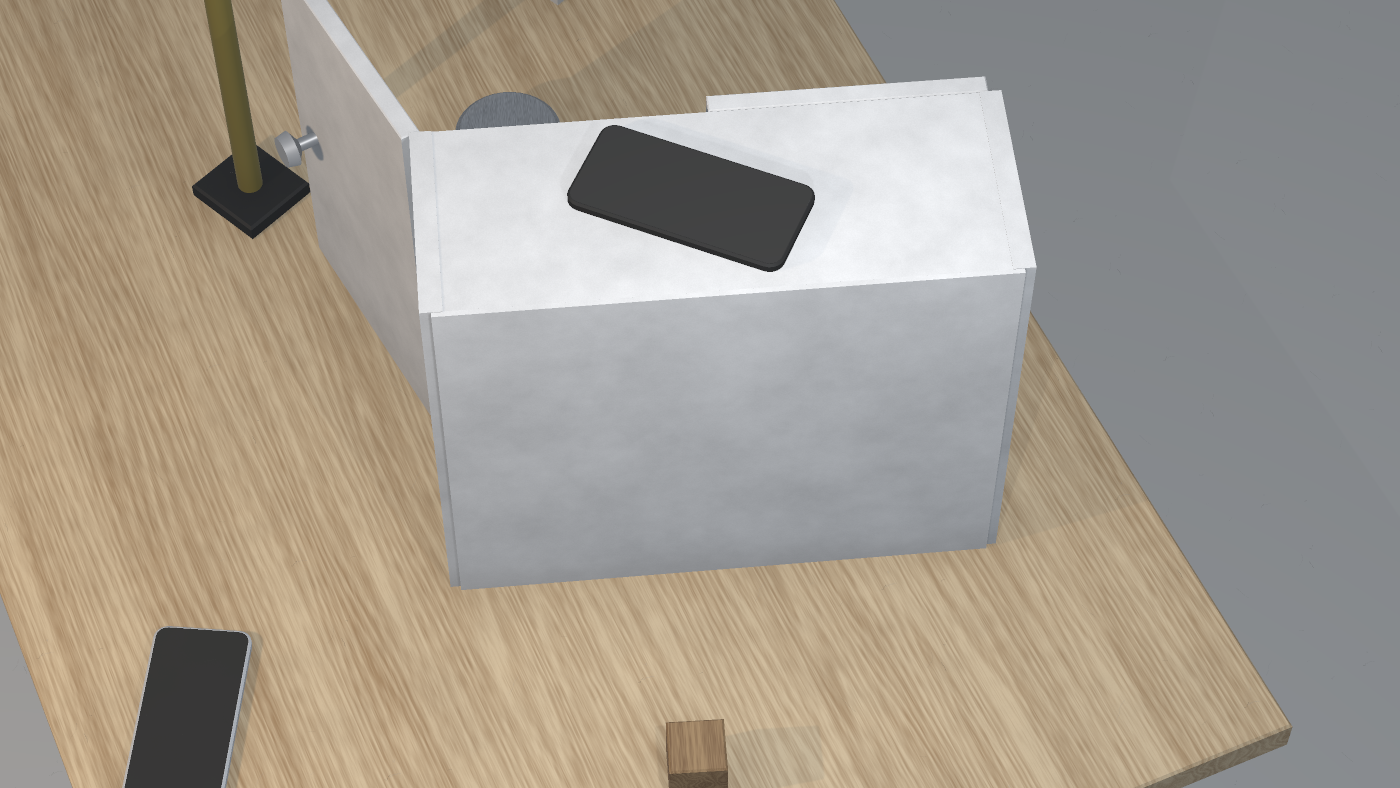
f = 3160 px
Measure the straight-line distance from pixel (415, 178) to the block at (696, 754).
44 centimetres.

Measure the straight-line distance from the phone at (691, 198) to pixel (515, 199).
12 centimetres.

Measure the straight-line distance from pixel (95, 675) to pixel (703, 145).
59 centimetres.

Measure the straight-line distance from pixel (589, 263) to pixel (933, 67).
145 centimetres.

